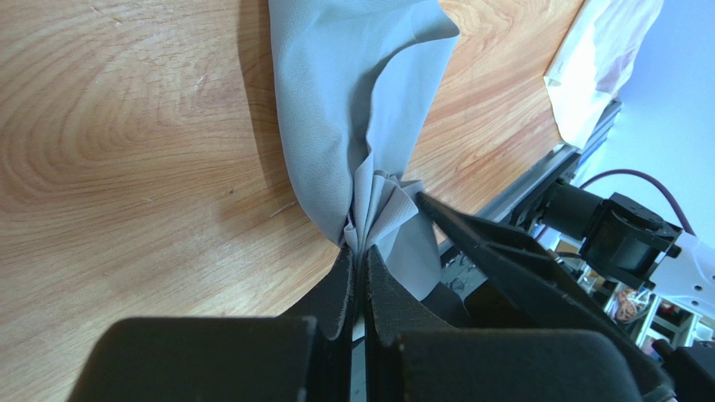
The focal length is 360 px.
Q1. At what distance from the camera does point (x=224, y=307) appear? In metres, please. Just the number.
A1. 0.16

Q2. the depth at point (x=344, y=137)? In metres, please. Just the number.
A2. 0.14

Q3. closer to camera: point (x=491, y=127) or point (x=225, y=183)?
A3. point (x=225, y=183)

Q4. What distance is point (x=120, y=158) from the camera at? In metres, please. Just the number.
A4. 0.10

